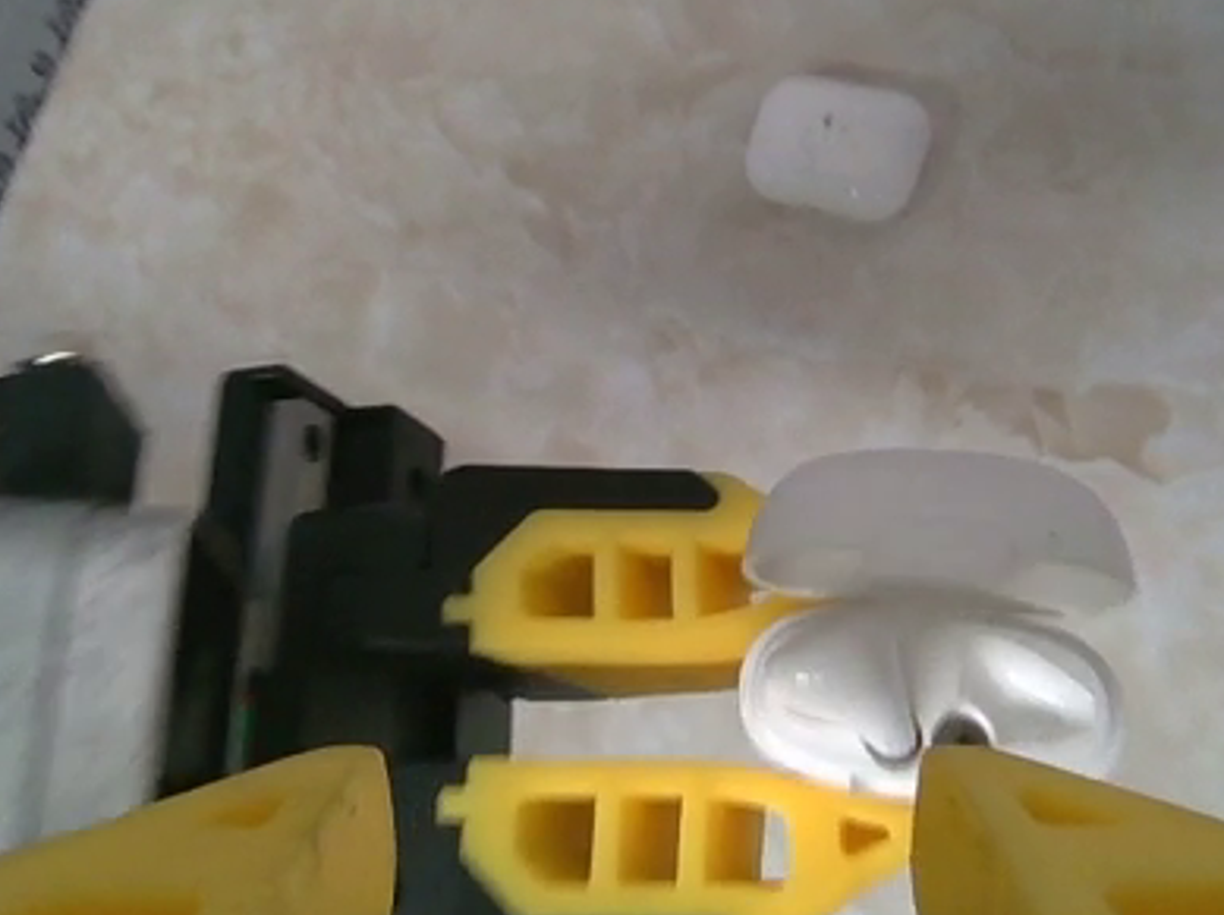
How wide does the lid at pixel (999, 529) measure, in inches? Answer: About 0.6 inches, judging by the image.
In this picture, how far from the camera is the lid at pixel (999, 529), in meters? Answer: The lid at pixel (999, 529) sits about 0.139 meters away.
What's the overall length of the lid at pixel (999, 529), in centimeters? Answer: I'd put the lid at pixel (999, 529) at 4.3 centimeters.
